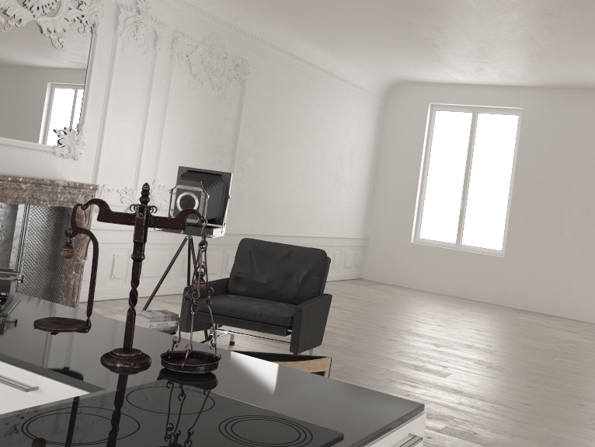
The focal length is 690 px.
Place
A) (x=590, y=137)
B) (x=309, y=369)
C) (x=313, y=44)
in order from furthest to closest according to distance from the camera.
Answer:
1. (x=590, y=137)
2. (x=313, y=44)
3. (x=309, y=369)

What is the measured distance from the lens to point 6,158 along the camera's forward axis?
6.35 meters

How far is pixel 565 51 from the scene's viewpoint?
897cm

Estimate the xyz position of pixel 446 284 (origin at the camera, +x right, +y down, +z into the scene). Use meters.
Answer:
(2.68, 1.10, 12.32)

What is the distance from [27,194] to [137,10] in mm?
2510

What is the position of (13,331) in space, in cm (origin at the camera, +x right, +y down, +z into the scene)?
(-83, 31, 209)

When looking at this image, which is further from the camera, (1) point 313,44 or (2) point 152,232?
(1) point 313,44

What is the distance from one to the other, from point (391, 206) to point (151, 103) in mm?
6296

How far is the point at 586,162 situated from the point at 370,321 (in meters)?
5.23

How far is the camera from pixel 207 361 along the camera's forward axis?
195 cm

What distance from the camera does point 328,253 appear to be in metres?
11.9

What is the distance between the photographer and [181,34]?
7959 mm

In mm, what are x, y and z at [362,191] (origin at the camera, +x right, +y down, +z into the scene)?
(1206, -593, 12695)

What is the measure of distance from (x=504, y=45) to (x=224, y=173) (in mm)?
4859

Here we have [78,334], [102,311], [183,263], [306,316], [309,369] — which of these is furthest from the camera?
[183,263]

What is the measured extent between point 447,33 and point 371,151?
407 centimetres

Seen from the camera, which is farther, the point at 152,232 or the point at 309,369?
the point at 152,232

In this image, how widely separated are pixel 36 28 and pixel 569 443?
222 inches

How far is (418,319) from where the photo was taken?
29.6ft

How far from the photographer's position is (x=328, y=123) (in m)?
11.3

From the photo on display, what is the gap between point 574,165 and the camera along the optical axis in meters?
11.2

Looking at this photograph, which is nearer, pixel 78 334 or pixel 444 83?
pixel 78 334

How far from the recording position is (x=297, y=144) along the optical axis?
34.5 ft
